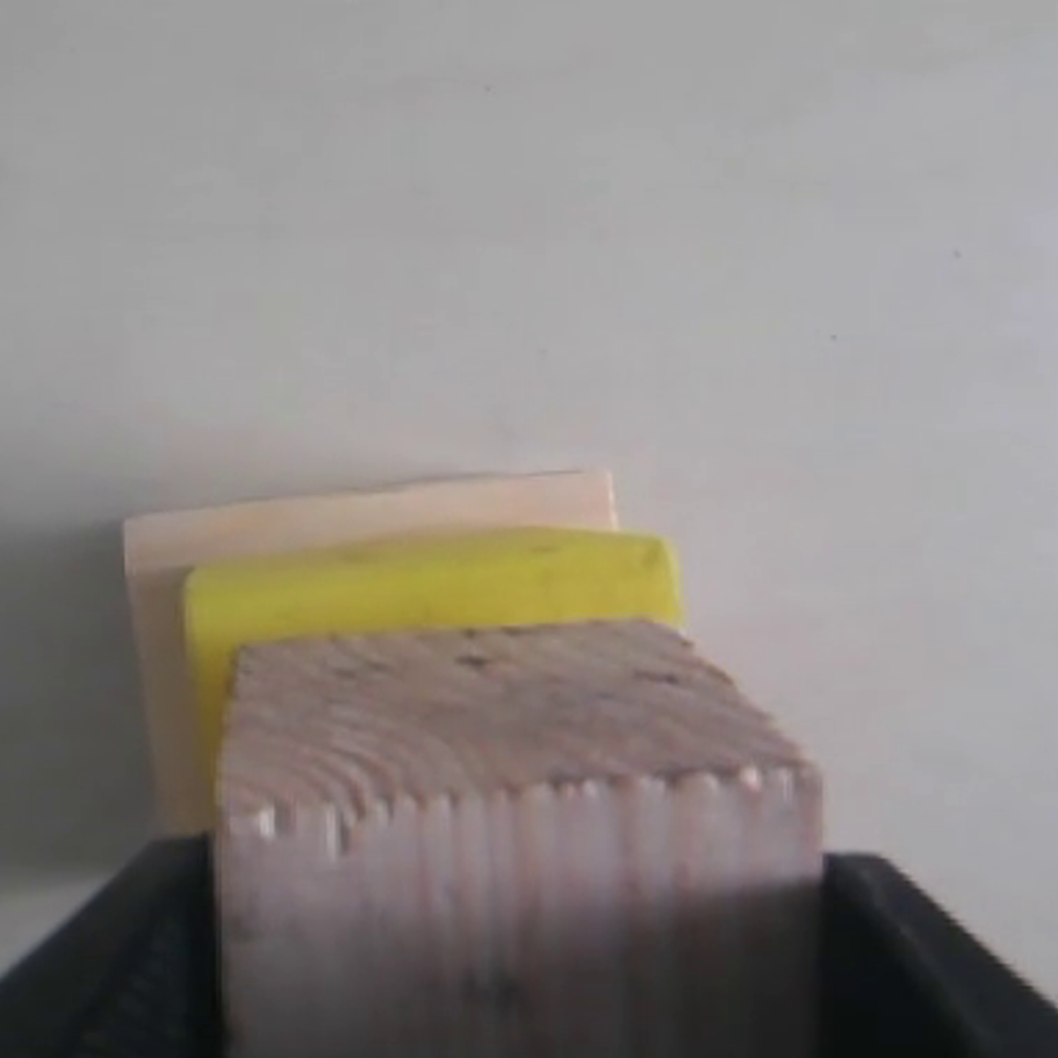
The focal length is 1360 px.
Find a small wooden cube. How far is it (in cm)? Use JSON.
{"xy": [519, 854], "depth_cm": 10.3}
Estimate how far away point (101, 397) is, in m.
0.285
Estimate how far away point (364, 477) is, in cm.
29.8
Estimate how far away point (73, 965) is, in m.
0.093
